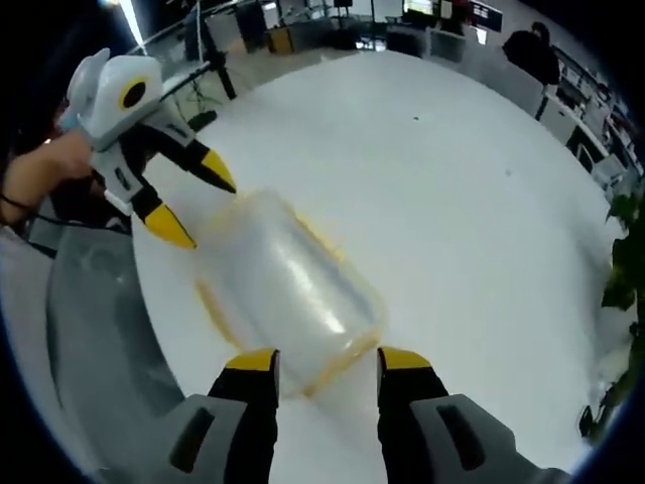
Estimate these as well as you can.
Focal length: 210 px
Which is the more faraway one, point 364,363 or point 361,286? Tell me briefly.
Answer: Point 361,286, by depth.
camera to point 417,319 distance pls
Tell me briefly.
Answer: It's 0.203 m away.
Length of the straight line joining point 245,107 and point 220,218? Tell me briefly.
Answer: They're about 0.375 m apart.
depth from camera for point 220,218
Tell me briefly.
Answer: Estimated at 0.285 m.
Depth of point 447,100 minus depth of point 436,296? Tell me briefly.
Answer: Roughly 0.189 m farther from the camera.
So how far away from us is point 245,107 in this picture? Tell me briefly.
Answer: About 0.449 m.
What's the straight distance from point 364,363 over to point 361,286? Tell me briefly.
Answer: Somewhere around 0.082 m.
